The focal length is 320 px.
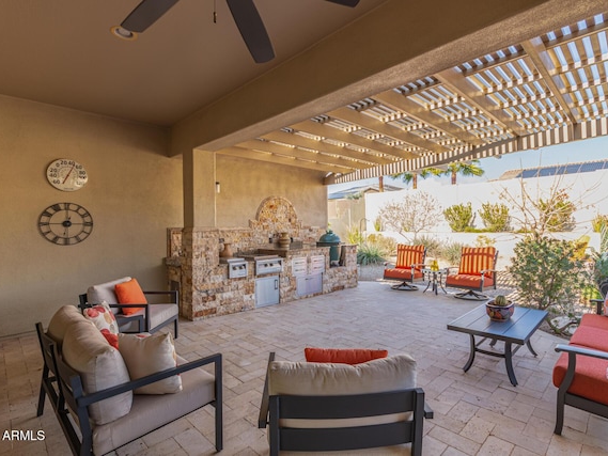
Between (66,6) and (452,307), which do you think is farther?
(452,307)

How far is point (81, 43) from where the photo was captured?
303 cm

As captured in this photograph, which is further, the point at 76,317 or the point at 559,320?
the point at 559,320

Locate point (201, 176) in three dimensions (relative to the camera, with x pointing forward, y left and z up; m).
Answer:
(5.21, 1.67, 0.84)

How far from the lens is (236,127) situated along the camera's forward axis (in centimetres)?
410

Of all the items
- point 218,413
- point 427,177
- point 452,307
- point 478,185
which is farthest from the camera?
point 427,177

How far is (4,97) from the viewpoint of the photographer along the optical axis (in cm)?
428

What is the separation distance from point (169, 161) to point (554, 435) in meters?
6.14

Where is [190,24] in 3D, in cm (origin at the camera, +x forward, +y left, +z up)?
(273, 97, 175)

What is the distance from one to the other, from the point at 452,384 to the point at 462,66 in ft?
10.8

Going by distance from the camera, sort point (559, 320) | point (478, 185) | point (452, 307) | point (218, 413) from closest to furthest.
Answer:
1. point (218, 413)
2. point (559, 320)
3. point (452, 307)
4. point (478, 185)

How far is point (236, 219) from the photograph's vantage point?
6.85 metres

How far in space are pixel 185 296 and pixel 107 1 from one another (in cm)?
400

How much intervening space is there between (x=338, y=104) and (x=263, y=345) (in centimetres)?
294

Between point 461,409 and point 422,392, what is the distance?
1627 millimetres

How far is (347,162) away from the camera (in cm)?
737

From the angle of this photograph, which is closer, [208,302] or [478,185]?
[208,302]

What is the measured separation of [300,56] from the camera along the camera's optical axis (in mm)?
3230

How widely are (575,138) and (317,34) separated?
15.2ft

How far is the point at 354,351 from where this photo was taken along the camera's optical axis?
1.66 m

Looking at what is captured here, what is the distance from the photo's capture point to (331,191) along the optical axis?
17189mm

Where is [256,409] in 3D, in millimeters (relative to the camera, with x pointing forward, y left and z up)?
(2550, 375, -1457)

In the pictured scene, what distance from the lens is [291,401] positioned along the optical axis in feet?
4.18
